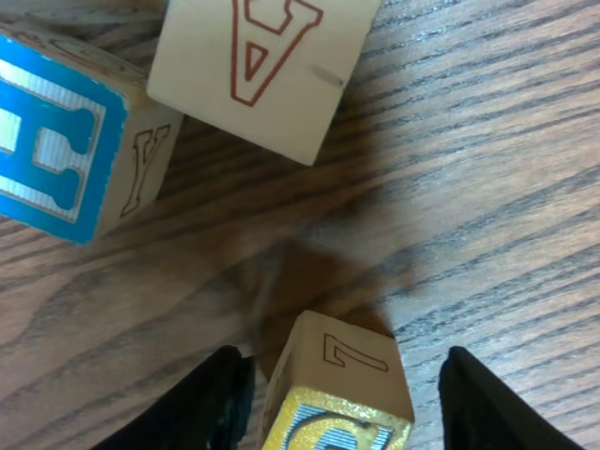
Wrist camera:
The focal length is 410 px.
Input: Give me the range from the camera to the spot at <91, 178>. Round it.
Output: Its depth is about 7 cm.
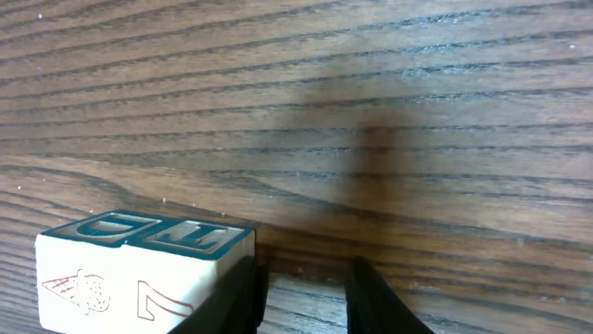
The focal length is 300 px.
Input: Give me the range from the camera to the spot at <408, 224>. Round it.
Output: Its depth is about 9 cm.
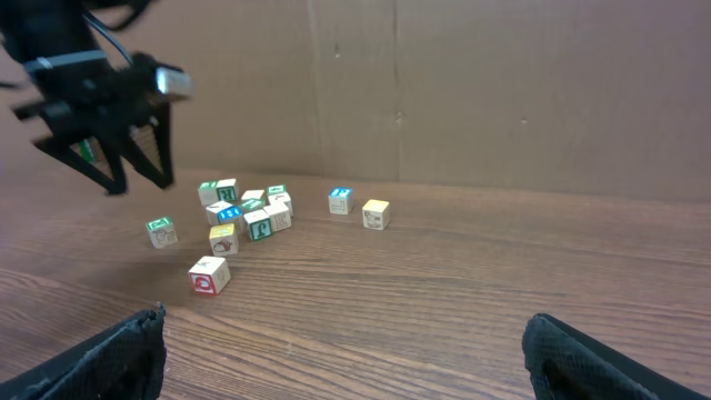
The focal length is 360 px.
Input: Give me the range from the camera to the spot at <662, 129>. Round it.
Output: Its depth is about 48 cm.
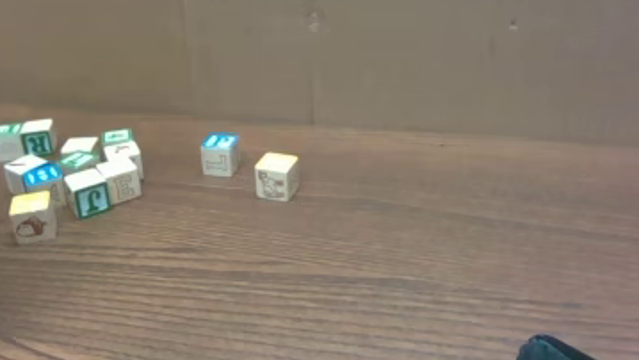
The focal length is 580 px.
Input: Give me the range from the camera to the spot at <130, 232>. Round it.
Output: Its depth is about 46 cm.
